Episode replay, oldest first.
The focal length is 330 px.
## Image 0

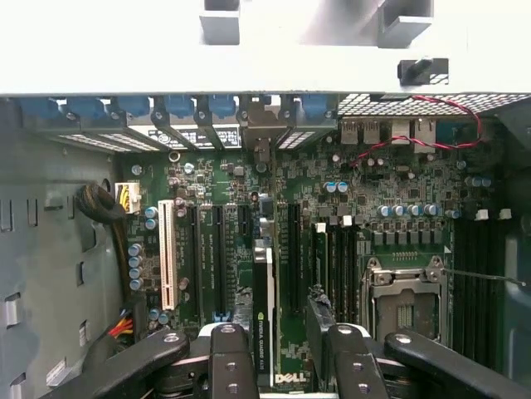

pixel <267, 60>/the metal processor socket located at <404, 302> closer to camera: Pixel <267, 60>
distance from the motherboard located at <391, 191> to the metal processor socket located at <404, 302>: 3.8 inches
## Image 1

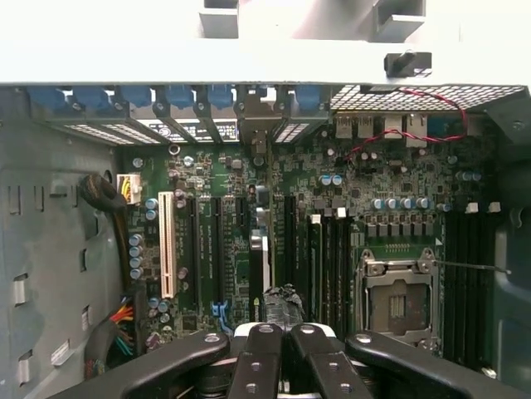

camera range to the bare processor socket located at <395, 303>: 11.3 inches
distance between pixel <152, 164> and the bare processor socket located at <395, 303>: 9.5 inches
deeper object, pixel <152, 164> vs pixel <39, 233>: Pixel <152, 164>
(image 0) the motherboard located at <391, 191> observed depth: 10.8 inches
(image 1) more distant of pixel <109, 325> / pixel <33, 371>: Pixel <109, 325>
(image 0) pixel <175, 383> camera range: 3.5 inches
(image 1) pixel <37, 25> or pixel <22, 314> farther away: Pixel <37, 25>
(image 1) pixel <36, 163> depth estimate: 6.6 inches
